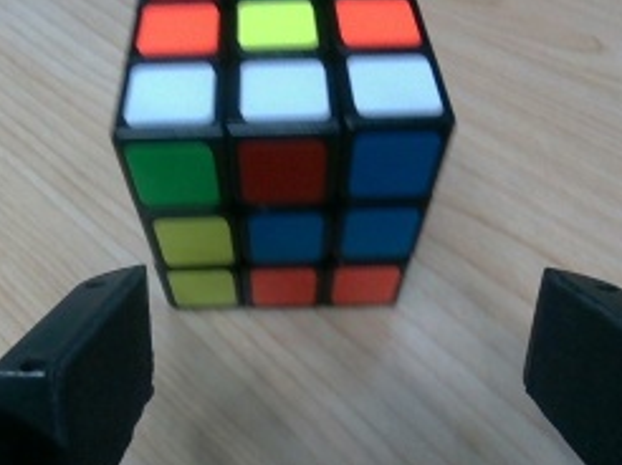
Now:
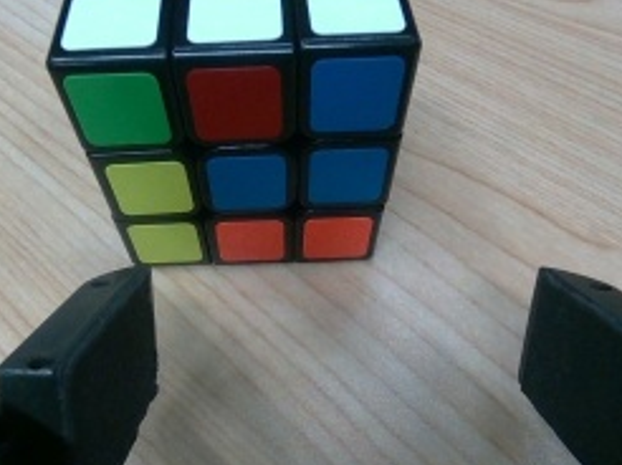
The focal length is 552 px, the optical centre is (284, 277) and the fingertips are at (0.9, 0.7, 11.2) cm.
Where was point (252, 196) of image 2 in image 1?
[289, 250]
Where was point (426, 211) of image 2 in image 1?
[446, 257]
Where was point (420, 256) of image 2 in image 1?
[442, 302]
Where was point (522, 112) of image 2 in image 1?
[537, 161]
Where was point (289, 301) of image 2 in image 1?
[317, 344]
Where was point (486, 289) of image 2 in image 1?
[504, 334]
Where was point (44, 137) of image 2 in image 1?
[81, 179]
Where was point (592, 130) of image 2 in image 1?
[605, 180]
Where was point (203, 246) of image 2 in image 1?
[238, 291]
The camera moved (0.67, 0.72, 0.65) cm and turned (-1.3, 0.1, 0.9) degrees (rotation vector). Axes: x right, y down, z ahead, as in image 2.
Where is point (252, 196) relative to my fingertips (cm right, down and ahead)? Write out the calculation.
In image 1: (289, 250)
Lens distortion: small
With the camera's turn undone = (289, 250) rotated by (1.3, -0.1, -0.9) degrees = (288, 237)
Disparity in y = 237 - 196 = 41 px
Pixels from centre = 237 - 277 = -40 px
Depth = (focal length * move down - pixels from centre * move ahead) / disparity = (552 * 0.72 - (-40) * 0.65) / 41 = (397.44 - (-26)) / 41 = 423.44 / 41 = 10.3 cm
Right of the camera = (x - centre x) * depth / focal length = (252 - 284) * 10.3 / 552 = -0.6 cm
Down from the camera = (y - centre y) * depth / focal length = (196 - 277) * 10.3 / 552 = -1.5 cm
Offset = (right, down, depth) - fingertips = (-0.6, -1.5, 10.3) - (0.9, 0.7, 11.2) = (-1.5, -2.2, -0.9) cm
Between the fingers? no
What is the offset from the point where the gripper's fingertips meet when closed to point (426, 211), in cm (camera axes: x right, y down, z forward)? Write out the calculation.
In image 1: (446, 257)
Lens distortion: small
With the camera's turn undone = (446, 257) rotated by (1.3, -0.1, -0.9) degrees = (445, 242)
Disparity in y = 242 - 211 = 31 px
Pixels from centre = 242 - 277 = -35 px
Depth = (focal length * move down - pixels from centre * move ahead) / disparity = (552 * 0.72 - (-35) * 0.65) / 31 = (397.44 - (-22.75)) / 31 = 420.19 / 31 = 13.6 cm
Right of the camera = (x - centre x) * depth / focal length = (426 - 284) * 13.6 / 552 = 3.5 cm
Down from the camera = (y - centre y) * depth / focal length = (211 - 277) * 13.6 / 552 = -1.6 cm
Offset = (right, down, depth) - fingertips = (3.5, -1.6, 13.6) - (0.9, 0.7, 11.2) = (2.6, -2.3, 2.4) cm
Between the fingers? no
